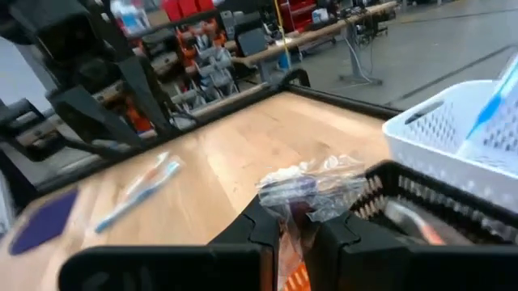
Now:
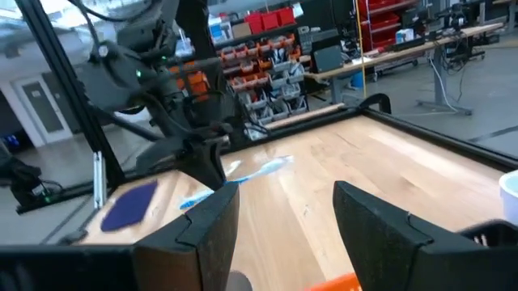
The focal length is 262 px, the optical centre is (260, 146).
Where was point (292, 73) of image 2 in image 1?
[219, 59]
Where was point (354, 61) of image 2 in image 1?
[277, 42]
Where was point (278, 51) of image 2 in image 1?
[201, 37]
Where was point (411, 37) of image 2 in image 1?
[326, 16]
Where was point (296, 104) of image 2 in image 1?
[228, 90]
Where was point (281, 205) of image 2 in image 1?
[212, 187]
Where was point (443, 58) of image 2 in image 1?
[354, 35]
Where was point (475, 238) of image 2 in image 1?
[370, 179]
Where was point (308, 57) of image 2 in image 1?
[233, 42]
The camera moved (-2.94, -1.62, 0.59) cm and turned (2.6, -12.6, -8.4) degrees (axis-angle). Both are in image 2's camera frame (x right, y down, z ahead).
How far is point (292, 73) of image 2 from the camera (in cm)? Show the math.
In image 1: (219, 59)
Lens distortion: small
Corrected for the turn = (219, 59) rotated by (-2.6, 12.6, 8.4) degrees = (289, 72)
Parallax in x = 289 - 292 = -3 px, too small to triangulate
Depth by eye ≈ 225.7 cm
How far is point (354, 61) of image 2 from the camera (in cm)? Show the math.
In image 1: (277, 42)
Lens distortion: small
Corrected for the turn = (277, 42) rotated by (-2.6, 12.6, 8.4) degrees = (351, 59)
Parallax in x = 351 - 354 = -3 px, too small to triangulate
Depth by eye ≈ 228.8 cm
